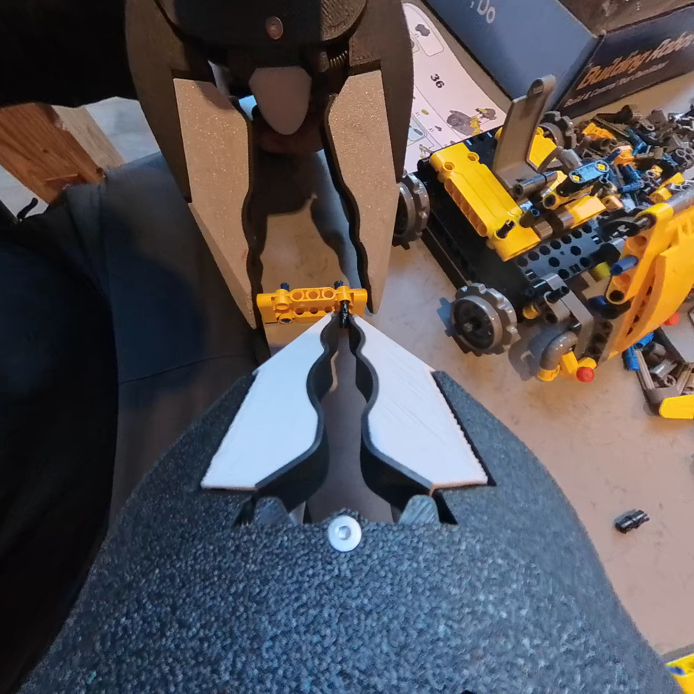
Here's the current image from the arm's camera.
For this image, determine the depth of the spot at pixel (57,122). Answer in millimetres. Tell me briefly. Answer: Maybe 635 mm.
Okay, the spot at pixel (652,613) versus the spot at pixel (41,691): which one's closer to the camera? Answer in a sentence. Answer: The spot at pixel (41,691) is nearer.
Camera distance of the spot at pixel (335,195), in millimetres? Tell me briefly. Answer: Roughly 198 mm.
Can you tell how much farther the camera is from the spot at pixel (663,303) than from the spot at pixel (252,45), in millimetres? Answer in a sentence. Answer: I'd say 22 mm.
